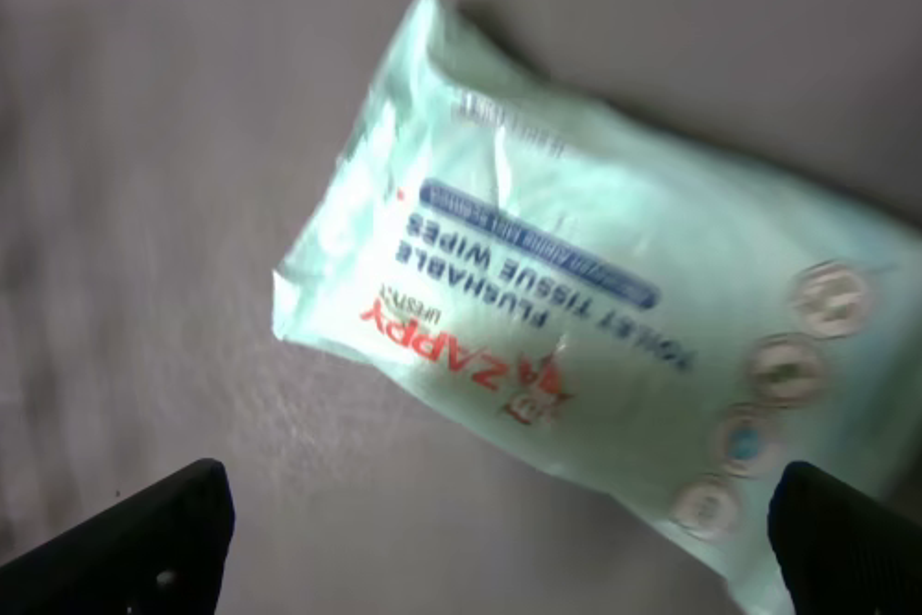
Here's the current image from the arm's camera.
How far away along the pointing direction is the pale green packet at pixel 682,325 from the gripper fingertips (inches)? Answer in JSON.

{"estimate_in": 0.9}

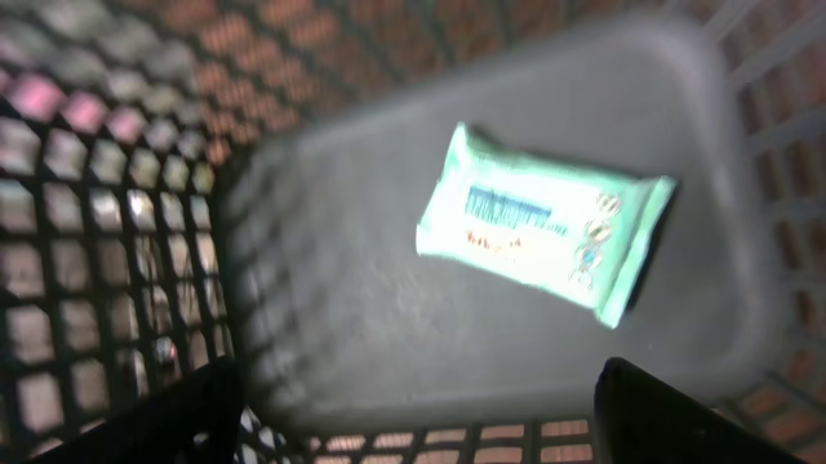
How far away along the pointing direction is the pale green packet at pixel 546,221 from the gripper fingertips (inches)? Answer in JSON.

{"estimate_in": 6.6}

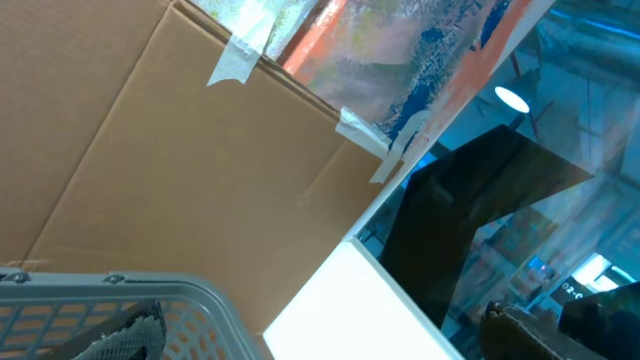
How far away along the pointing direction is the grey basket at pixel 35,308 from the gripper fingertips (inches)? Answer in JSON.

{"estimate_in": 8.6}

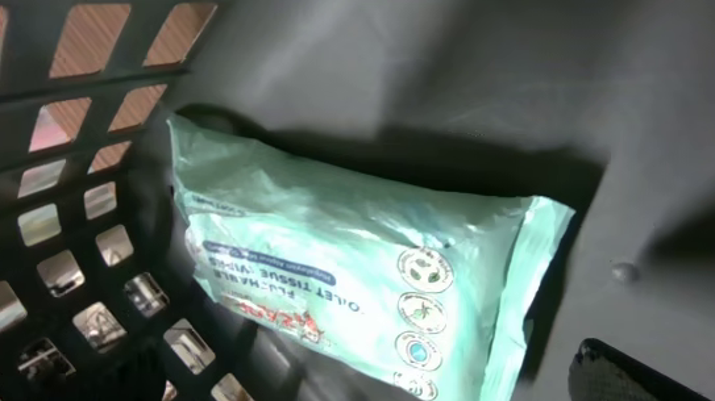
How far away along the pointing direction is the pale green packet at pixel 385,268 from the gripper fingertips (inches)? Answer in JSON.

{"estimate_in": 1.0}

